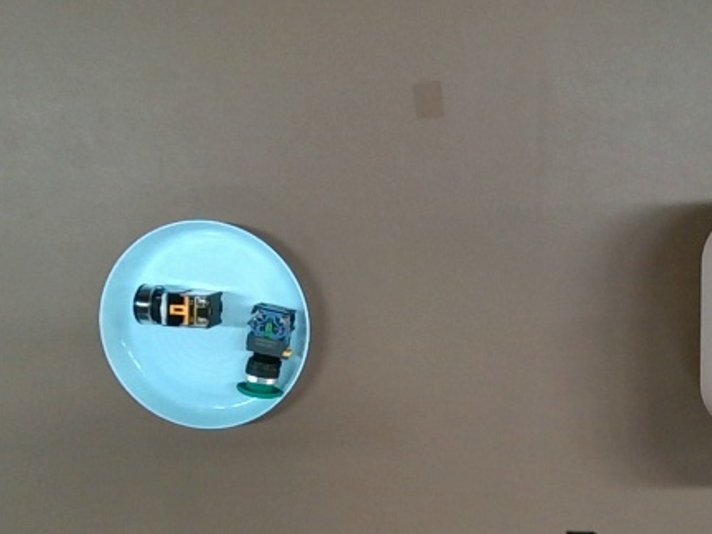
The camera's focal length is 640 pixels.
depth of the spot at pixel (182,9): 0.565m.
depth to the spot at pixel (252,284): 0.577m.
Euclidean the spot at pixel (302,114)–the spot at pixel (467,208): 0.162m.
